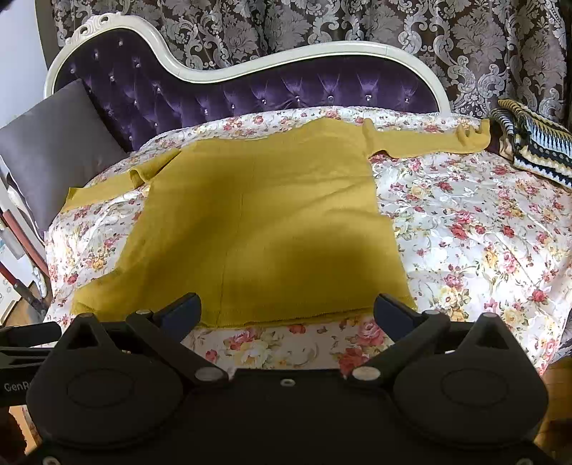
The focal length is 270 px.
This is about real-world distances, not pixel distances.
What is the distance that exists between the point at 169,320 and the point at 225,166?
1.323ft

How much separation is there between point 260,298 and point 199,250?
0.111 metres

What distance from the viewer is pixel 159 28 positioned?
57.1cm

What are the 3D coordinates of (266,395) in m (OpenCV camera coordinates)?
(-0.005, 0.035, 0.051)

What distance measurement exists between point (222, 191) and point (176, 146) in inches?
13.55

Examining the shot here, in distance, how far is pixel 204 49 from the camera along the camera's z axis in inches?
24.23

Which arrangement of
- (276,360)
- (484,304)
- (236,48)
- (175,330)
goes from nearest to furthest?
1. (175,330)
2. (276,360)
3. (484,304)
4. (236,48)

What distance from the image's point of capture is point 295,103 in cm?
63.0

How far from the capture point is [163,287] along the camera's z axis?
0.894ft

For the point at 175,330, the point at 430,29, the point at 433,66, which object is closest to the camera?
the point at 175,330

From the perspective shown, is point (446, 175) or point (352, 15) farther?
point (352, 15)

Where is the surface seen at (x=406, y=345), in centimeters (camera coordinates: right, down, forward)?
(3.4, 3.2, 6.8)

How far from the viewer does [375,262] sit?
0.253 meters

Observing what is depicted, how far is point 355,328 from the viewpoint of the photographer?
20.6cm

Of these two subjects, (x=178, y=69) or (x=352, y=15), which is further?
(x=178, y=69)

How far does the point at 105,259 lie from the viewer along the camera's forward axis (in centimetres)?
33.8

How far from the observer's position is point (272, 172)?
421 mm

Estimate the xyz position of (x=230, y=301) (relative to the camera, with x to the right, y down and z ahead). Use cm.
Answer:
(-5.7, 6.3, 24.9)

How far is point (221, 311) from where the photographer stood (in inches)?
9.52

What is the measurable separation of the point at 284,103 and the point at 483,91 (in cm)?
54.1

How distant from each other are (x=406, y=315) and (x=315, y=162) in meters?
0.357

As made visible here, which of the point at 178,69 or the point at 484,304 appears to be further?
the point at 178,69

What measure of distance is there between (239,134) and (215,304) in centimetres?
46.2
